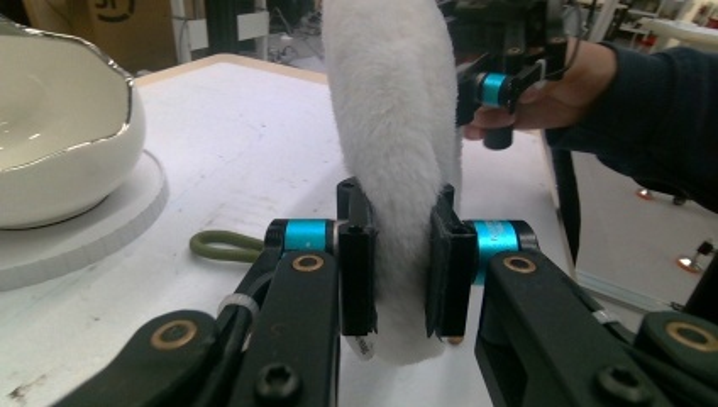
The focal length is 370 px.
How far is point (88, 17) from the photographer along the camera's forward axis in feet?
6.74

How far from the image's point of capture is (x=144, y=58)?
2.32 m

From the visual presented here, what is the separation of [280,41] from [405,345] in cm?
363.7

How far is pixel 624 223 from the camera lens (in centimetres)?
207.0

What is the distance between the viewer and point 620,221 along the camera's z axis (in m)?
2.09

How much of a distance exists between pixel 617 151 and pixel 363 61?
309mm

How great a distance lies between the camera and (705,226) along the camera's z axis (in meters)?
2.17

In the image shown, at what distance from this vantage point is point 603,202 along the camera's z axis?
2243 millimetres

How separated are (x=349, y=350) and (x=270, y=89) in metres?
0.42

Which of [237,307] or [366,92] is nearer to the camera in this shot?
[237,307]

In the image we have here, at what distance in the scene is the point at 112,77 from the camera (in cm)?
24.2

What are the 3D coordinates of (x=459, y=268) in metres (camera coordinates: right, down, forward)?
(0.023, 0.015, 0.082)

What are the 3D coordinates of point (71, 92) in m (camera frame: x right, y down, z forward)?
(-0.198, -0.076, 0.252)

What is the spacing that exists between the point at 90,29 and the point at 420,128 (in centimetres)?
271.7

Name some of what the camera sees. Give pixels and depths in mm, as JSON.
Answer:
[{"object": "fur", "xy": [393, 128], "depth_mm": 96}]

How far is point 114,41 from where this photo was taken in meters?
2.17

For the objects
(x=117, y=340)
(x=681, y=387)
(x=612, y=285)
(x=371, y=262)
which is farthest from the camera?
(x=612, y=285)
